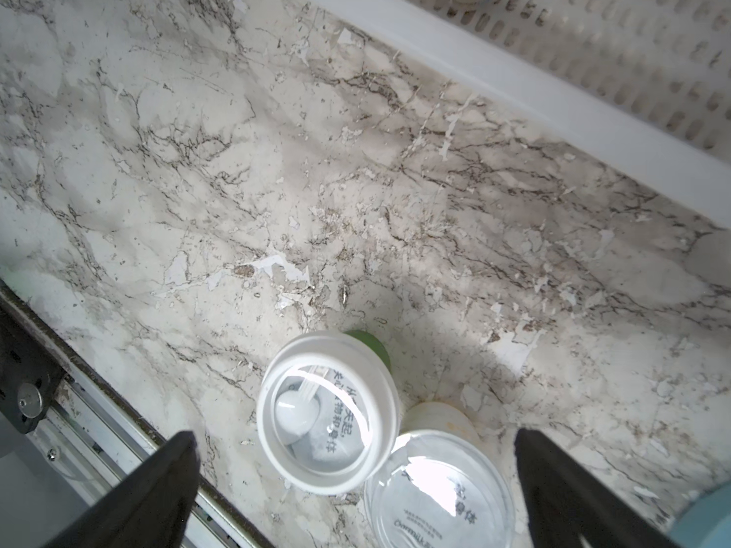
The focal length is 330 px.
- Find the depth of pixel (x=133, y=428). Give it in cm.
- 27.7 centimetres
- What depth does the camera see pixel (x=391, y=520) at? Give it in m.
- 0.173 metres
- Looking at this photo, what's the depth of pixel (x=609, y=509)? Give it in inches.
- 2.9 inches
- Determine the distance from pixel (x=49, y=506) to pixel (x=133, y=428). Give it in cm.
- 12.2 centimetres
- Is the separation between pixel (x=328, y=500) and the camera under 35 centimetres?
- Yes
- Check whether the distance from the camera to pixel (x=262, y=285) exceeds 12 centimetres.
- Yes
